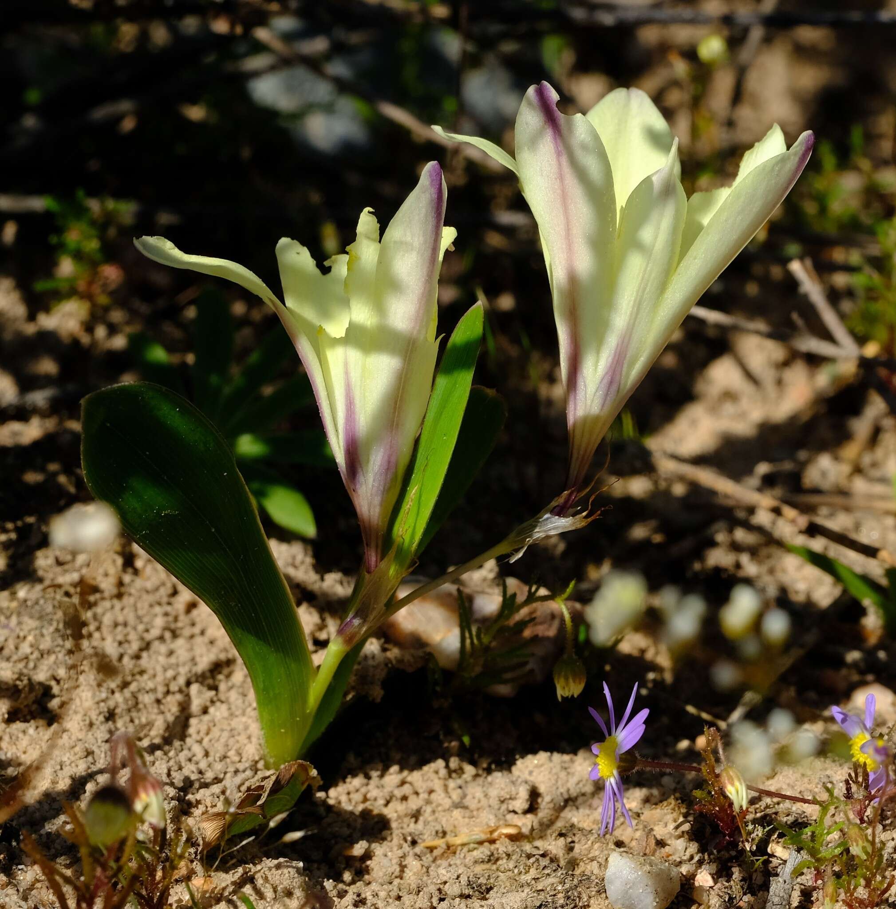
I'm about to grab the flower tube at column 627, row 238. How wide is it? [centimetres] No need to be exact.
3 centimetres
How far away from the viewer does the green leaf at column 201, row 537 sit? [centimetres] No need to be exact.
17 centimetres
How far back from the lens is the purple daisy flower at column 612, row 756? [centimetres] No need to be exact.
17 centimetres
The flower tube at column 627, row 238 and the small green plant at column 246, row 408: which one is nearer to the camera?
The flower tube
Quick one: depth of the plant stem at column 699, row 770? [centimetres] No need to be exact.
17 centimetres
